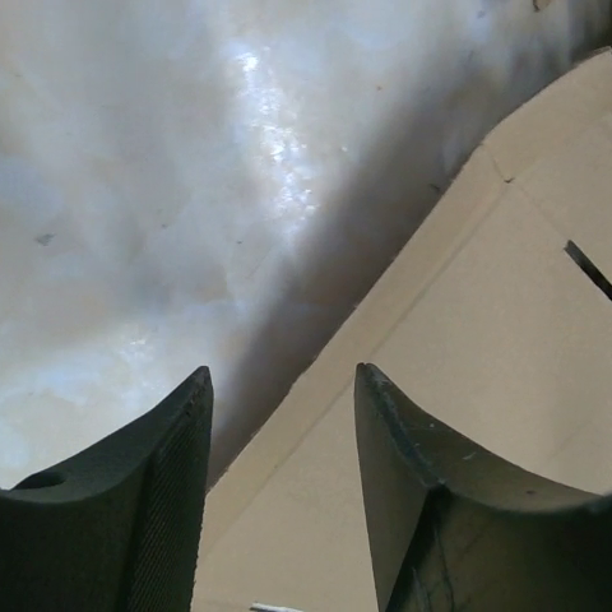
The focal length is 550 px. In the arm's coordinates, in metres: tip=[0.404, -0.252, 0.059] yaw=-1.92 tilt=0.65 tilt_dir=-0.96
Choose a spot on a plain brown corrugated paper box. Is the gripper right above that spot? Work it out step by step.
Plain brown corrugated paper box: pixel (550, 370)
Spot straight below the gripper: (239, 326)
Error right in the image: about 0.132 m
Error up in the image: about -0.036 m
Image right, in the arm's axes = (cos(yaw), sin(yaw)) = (cos(-1.92), sin(-1.92)) = (-0.342, -0.940)
Image up, in the arm's axes = (-sin(yaw), cos(yaw)) = (0.940, -0.342)
Move = error right * image right + error up * image up = 0.132 * (-0.342, -0.940) + (-0.036) * (0.940, -0.342) = (-0.079, -0.112) m
Target = tip + move = (0.404, -0.252) + (-0.079, -0.112) = (0.325, -0.364) m
Length of the move = sqrt((-0.079)^2 + (-0.112)^2) = 0.137 m
Lined up (within 0.02 m)? 0.137 >= 0.02, so no
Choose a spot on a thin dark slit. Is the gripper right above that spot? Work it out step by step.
Thin dark slit: pixel (573, 249)
Spot straight below the gripper: (239, 326)
Error right in the image: about 0.125 m
Error up in the image: about 0.019 m
Image right, in the arm's axes = (cos(yaw), sin(yaw)) = (cos(-1.92), sin(-1.92)) = (-0.342, -0.940)
Image up, in the arm's axes = (-sin(yaw), cos(yaw)) = (0.940, -0.342)
Move = error right * image right + error up * image up = 0.125 * (-0.342, -0.940) + 0.019 * (0.940, -0.342) = (-0.025, -0.124) m
Target = tip + move = (0.404, -0.252) + (-0.025, -0.124) = (0.379, -0.376) m
Length of the move = sqrt((-0.025)^2 + (-0.124)^2) = 0.126 m
Lined up (within 0.02 m)? 0.126 >= 0.02, so no
